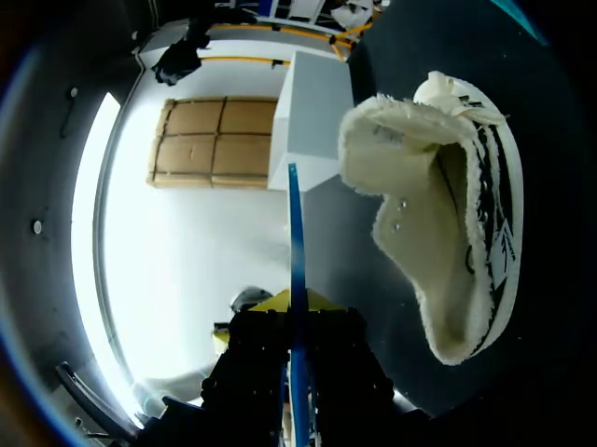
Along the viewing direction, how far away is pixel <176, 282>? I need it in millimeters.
1343 millimeters
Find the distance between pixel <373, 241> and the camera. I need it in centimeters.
30.7 centimeters
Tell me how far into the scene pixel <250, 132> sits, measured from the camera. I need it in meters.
1.395 meters
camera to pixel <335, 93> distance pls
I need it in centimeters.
36.2 centimeters
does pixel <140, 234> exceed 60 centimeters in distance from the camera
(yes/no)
yes
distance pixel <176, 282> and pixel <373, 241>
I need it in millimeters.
1596 millimeters
